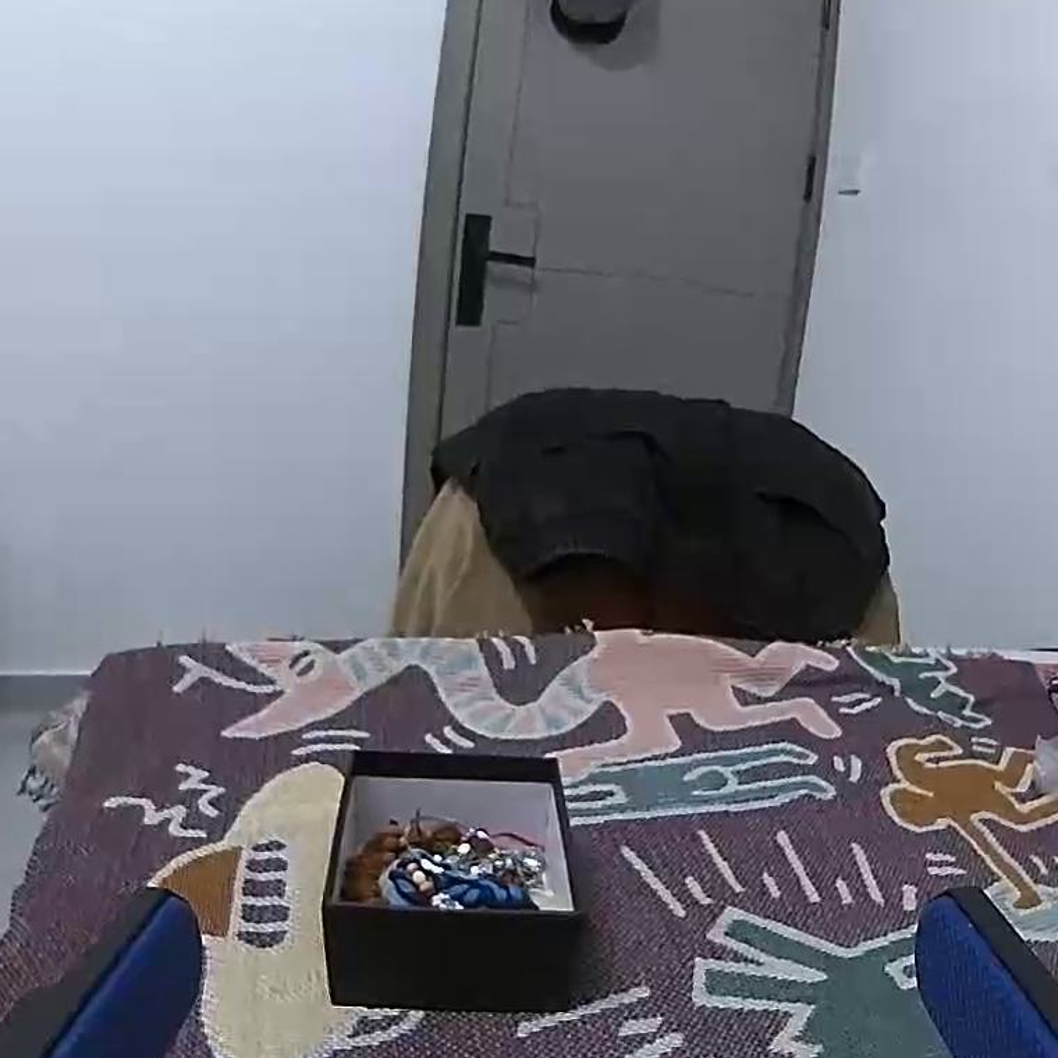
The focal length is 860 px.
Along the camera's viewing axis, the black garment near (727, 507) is 87 cm out.
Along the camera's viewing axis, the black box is 33 cm out.
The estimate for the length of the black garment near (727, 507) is 49 cm.
